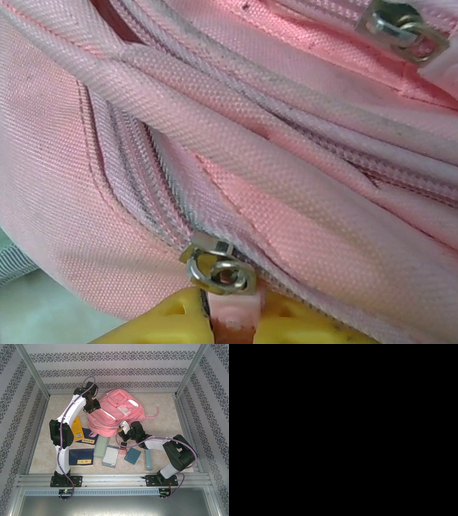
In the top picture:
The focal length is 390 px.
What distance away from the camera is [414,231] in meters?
0.07

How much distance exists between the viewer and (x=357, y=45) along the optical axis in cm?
8.2

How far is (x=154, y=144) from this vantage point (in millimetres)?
83

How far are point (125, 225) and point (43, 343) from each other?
4.35 inches

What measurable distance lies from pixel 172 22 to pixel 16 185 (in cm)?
5.6

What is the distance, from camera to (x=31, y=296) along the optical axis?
0.557 feet

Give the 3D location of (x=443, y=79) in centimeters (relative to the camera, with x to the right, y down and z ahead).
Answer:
(4.3, -1.9, 7.7)

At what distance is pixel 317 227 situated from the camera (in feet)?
0.23

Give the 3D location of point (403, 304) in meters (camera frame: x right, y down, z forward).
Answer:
(0.031, 0.023, 0.068)

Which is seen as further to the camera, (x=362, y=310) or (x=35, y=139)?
(x=35, y=139)

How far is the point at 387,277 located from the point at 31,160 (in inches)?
3.21

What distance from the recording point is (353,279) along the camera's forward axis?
0.228 ft

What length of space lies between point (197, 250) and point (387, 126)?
43mm

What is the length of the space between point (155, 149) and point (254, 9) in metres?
0.04

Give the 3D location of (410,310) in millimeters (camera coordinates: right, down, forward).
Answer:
(32, 24, 68)

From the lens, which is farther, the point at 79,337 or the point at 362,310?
the point at 79,337

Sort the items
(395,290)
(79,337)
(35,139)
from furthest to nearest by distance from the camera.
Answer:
1. (79,337)
2. (35,139)
3. (395,290)

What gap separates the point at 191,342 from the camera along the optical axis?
0.230ft

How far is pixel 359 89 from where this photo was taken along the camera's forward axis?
0.269ft

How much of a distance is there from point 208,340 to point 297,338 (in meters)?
0.02

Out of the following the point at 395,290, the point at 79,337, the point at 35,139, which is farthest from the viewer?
the point at 79,337

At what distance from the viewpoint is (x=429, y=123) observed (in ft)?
0.25

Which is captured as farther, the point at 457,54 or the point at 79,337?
the point at 79,337
